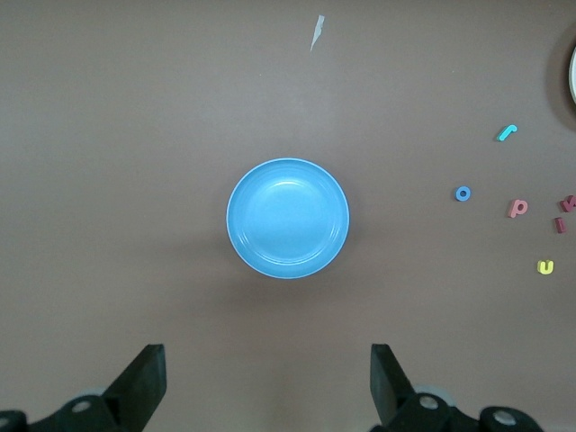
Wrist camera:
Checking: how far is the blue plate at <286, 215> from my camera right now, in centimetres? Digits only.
57.9
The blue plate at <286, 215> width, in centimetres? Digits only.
19.6
